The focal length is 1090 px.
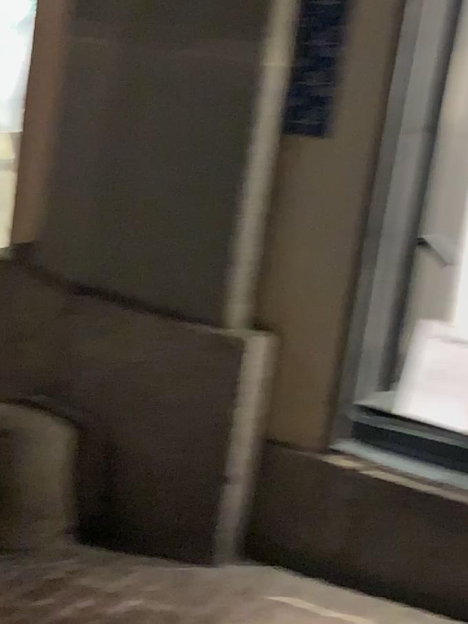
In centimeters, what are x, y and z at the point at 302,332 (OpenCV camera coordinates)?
(20, 6, 325)

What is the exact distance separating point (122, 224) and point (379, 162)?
79cm

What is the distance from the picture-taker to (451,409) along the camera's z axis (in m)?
3.52

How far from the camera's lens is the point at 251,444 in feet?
10.8

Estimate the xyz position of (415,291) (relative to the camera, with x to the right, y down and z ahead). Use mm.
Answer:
(736, -85, 4428)

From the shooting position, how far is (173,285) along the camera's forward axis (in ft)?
10.9

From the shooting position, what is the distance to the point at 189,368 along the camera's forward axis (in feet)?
11.0

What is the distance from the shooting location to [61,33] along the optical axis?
3310 millimetres

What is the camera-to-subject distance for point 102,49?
3276 mm

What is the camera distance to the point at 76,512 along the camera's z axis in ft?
11.0

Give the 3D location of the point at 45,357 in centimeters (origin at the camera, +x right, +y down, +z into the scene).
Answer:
(-61, 15, 354)

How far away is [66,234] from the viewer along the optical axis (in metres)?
3.42

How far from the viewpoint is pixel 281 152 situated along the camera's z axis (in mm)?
3168
